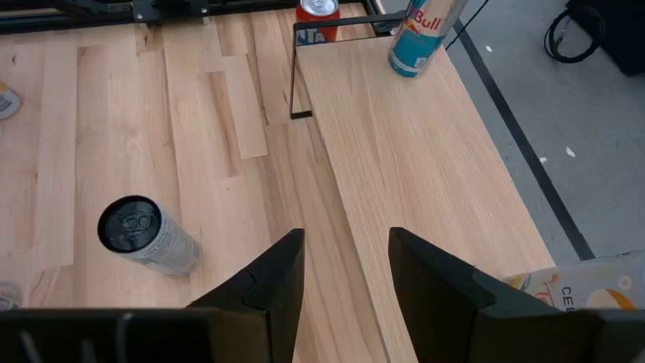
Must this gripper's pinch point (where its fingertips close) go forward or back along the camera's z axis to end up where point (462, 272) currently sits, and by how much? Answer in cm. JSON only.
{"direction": "back", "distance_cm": 3.7}

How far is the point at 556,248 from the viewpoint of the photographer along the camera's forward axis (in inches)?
55.99

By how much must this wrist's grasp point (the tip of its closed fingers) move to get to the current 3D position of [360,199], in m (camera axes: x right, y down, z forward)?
(0.030, -0.003, 0.228)

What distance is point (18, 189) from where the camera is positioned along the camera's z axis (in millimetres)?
445

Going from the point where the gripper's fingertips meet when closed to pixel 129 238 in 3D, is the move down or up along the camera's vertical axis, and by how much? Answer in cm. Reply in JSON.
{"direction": "down", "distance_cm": 2.9}

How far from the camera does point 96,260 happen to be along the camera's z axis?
16.55 inches

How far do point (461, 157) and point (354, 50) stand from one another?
0.610 ft

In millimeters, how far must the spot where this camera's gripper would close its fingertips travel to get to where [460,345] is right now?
50

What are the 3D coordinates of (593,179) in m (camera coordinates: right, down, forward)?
(1.331, -0.022, 1.583)

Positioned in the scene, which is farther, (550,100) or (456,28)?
(456,28)

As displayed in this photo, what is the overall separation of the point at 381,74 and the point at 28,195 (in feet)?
1.634

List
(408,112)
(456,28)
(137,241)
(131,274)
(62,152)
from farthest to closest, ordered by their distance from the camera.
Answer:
(456,28) → (62,152) → (131,274) → (408,112) → (137,241)

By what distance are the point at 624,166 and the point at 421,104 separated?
6.175 ft

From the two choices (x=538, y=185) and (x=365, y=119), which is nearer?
(x=365, y=119)

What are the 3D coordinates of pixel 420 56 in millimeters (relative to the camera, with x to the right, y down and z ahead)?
(114, -145, 373)

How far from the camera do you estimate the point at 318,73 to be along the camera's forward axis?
394 millimetres

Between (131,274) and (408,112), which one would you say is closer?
(408,112)

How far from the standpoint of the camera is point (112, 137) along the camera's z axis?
489mm

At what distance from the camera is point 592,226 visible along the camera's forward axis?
148.5cm

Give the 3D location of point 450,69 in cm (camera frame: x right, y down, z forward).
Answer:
(16.8, -14.8, 41.9)

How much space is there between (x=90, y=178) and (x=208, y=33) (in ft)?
1.043

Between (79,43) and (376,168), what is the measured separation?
0.553 m

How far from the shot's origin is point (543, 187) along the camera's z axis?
1537mm

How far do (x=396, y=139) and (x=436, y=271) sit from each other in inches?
12.23

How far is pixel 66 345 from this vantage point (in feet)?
0.118

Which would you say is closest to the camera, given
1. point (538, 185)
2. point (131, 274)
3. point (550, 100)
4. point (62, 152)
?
point (131, 274)

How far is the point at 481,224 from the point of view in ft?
1.116
